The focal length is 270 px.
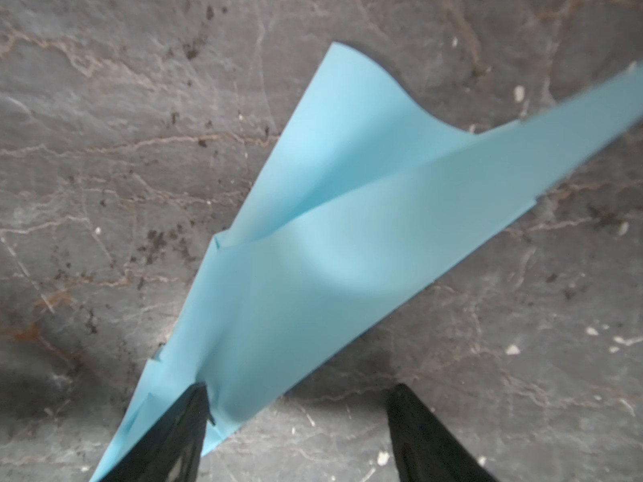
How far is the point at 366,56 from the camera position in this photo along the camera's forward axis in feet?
0.252

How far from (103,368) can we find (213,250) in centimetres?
5.7

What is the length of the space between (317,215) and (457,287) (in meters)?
0.051

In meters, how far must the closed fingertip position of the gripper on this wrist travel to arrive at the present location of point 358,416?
0.025

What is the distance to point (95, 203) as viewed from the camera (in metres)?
0.077

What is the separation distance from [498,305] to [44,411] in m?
0.163

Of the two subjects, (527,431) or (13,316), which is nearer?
(13,316)

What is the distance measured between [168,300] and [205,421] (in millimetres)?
42

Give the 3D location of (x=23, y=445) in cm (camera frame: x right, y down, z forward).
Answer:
(-11.1, 7.2, 9.1)

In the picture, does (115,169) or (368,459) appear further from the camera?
(368,459)

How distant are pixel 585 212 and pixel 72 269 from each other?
0.163m

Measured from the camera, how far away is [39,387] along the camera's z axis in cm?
8.7

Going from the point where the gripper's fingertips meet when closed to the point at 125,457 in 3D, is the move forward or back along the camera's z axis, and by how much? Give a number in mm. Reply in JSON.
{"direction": "back", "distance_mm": 35}

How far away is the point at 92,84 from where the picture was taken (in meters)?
0.071

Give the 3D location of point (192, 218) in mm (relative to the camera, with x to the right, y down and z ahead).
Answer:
(-40, -7, 81)

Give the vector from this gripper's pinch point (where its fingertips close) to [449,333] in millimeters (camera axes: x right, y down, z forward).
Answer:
(52, -21, 2)

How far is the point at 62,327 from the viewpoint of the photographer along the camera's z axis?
84 millimetres

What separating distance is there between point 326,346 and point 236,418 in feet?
0.135

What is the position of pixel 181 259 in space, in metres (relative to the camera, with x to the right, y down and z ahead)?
(-0.045, 0.006, 0.083)

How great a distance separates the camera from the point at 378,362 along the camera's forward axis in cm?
9.6

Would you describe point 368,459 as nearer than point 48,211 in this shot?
No

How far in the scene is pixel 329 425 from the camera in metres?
0.099

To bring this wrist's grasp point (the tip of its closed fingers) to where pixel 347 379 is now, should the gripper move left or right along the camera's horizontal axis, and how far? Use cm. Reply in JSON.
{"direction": "right", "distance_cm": 1.8}

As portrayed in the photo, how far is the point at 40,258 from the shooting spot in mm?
79

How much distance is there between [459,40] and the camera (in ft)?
0.258
